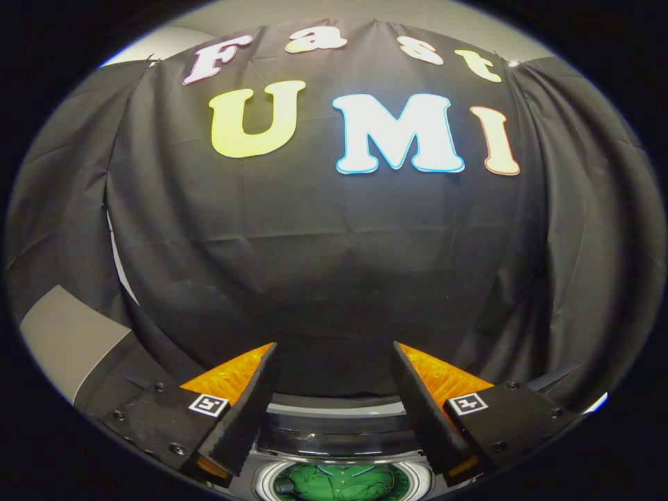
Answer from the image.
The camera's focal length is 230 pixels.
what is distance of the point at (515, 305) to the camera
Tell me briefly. Looks like 695 mm.
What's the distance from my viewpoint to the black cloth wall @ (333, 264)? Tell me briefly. Estimated at 667 mm.
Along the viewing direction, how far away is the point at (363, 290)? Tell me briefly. It's 683 mm away.
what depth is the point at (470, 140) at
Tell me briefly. 537 mm.
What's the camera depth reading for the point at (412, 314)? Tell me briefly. Somewhere near 707 mm.
